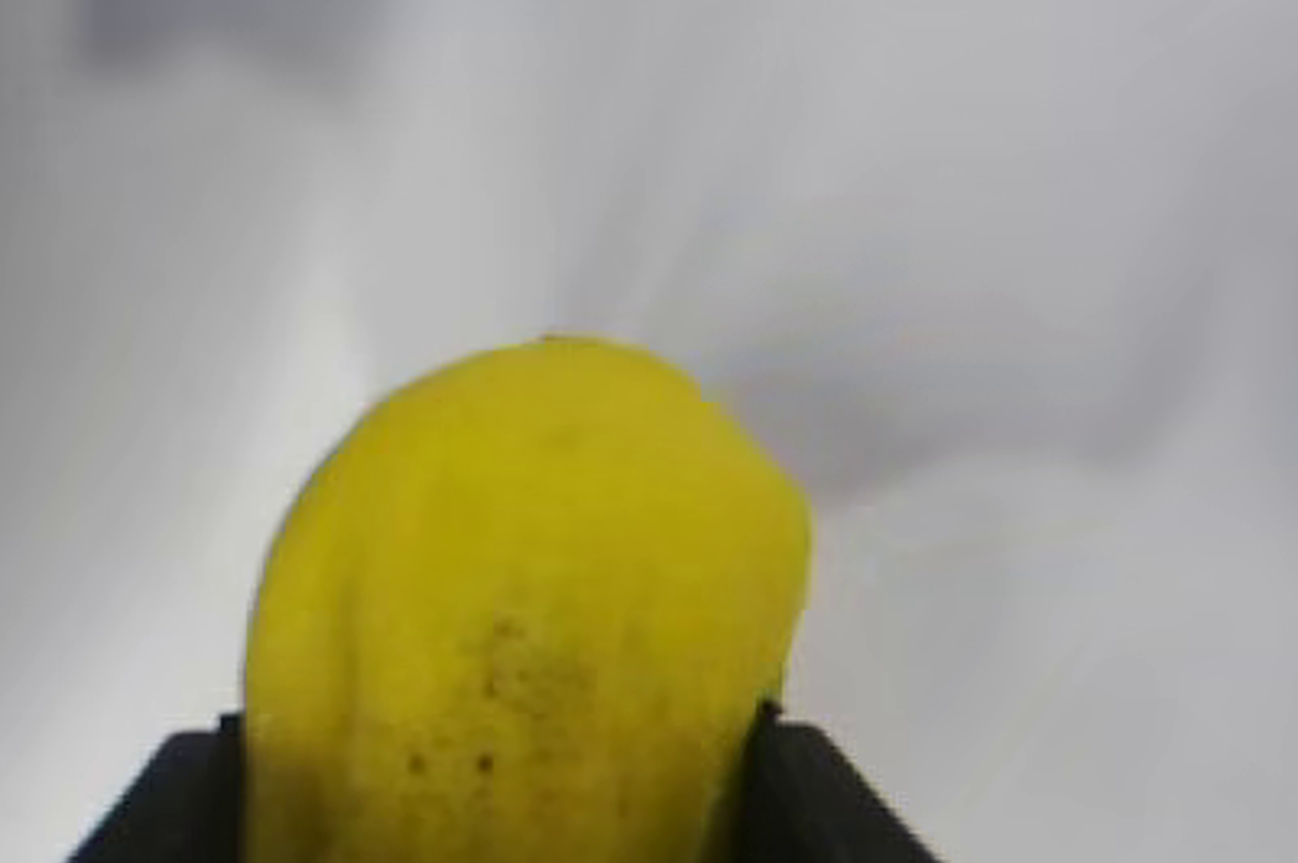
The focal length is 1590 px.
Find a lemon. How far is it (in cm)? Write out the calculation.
Pixel: (533, 592)
Edge pixels: (248, 741), (726, 830)
Size in pixels = √((726 − 248)² + (830 − 741)²) = 486 px
True size ≈ 3.6 cm
Depth = focal length × true size ÷ size in pixels = 1590 × 3.6 ÷ 486 = 11.8 cm
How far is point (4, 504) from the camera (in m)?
0.20
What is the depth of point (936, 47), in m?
0.18
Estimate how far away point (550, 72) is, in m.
0.19
